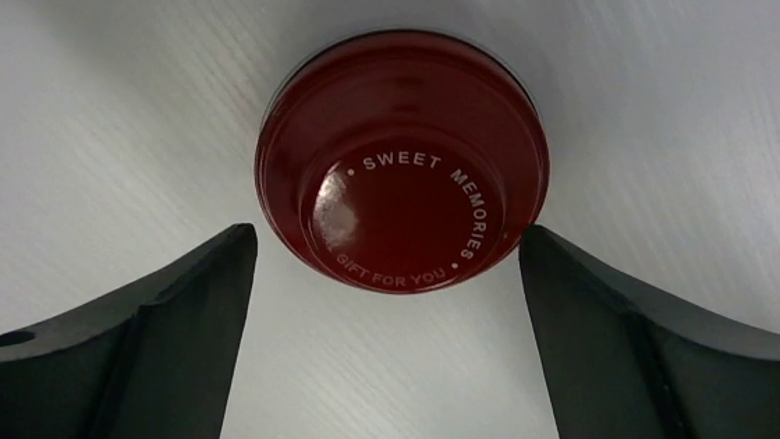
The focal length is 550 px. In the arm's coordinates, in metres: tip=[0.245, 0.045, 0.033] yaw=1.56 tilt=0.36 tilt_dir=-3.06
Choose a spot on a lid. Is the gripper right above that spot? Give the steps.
Lid: pixel (401, 166)
Spot straight below the gripper: (386, 237)
Error right in the image ≈ 0.005 m
Error up in the image ≈ 0.024 m
Image right, in the arm's axes = (cos(yaw), sin(yaw)) = (cos(1.56), sin(1.56)) = (0.011, 1.000)
Image up, in the arm's axes = (-sin(yaw), cos(yaw)) = (-1.000, 0.011)
Move = error right × image right + error up × image up = 0.005 × (0.011, 1.000) + 0.024 × (-1.000, 0.011) = (-0.024, 0.005) m
New position = tip + move = (0.245, 0.045) + (-0.024, 0.005) = (0.221, 0.050) m
Length of the move = √((-0.024)² + 0.005²) = 0.025 m
Lined up (within 0.02 m)? 0.025 ≥ 0.02, so no
